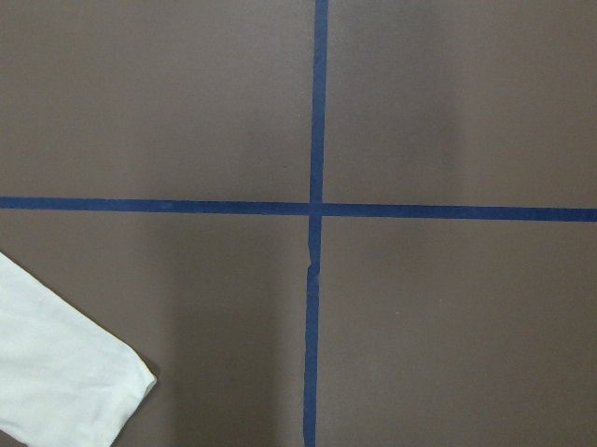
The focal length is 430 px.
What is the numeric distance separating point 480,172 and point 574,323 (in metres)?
0.136

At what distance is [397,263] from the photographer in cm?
33.8

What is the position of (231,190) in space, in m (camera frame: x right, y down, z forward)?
(-0.055, -0.025, 0.347)

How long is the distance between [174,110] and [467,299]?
27.7 centimetres

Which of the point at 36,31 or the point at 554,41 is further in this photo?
the point at 36,31

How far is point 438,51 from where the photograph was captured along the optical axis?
1.097 feet

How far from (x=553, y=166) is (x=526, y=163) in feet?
0.067

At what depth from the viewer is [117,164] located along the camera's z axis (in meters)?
0.353

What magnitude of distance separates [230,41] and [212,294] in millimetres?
204

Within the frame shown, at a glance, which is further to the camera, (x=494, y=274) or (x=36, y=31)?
(x=36, y=31)

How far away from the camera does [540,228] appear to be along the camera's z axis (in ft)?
1.086

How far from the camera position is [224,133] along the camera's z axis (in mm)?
347

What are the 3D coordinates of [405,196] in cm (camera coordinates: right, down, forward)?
(8.3, -2.0, 33.7)

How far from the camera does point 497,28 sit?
331 millimetres

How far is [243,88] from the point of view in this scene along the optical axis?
0.345 meters

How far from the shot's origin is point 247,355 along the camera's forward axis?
1.139ft

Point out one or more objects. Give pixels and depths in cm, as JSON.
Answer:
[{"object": "sleeve cuff", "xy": [70, 376], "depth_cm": 35.4}]
